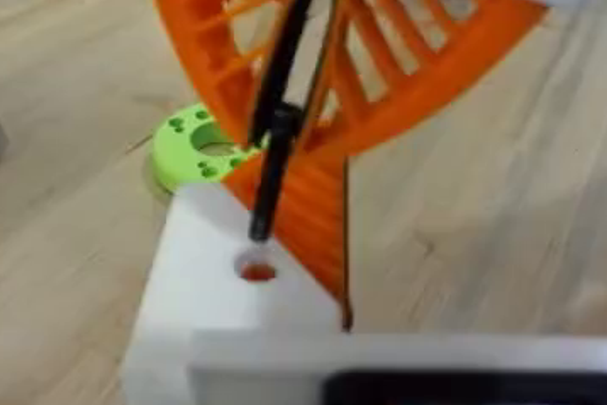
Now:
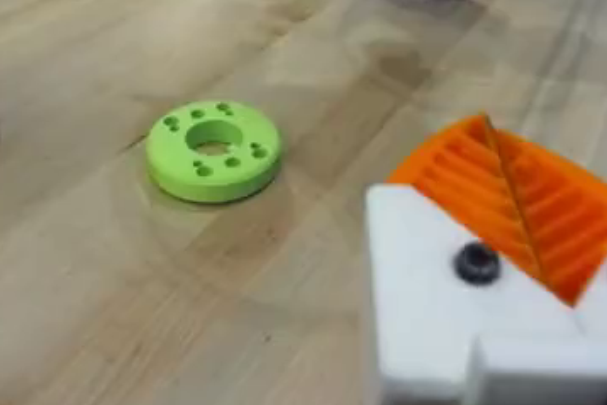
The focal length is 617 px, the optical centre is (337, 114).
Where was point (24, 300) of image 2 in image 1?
[31, 301]
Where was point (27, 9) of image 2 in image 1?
[33, 12]
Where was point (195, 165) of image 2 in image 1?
[200, 166]
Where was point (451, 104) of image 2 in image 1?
[456, 103]
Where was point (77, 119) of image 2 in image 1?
[82, 121]
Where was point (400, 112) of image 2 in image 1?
hidden
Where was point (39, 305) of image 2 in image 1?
[46, 306]
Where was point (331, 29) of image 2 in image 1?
hidden
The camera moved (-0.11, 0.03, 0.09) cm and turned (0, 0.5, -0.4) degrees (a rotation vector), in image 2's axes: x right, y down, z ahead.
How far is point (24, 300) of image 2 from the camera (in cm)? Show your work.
In image 1: (31, 301)
Lens distortion: small
With the camera's turn undone = (31, 301) rotated by (0, -0.5, 0.4) degrees = (23, 300)
Disparity in x = 23 - 24 = -1 px, too small to triangulate
Depth by eye ≈ 32.4 cm
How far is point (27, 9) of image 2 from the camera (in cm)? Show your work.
In image 1: (33, 12)
Lens distortion: small
With the camera's turn undone = (33, 12) rotated by (0, -0.5, 0.4) degrees = (27, 9)
Disparity in x = 27 - 27 = 0 px, too small to triangulate
Depth by eye ≈ 57.1 cm
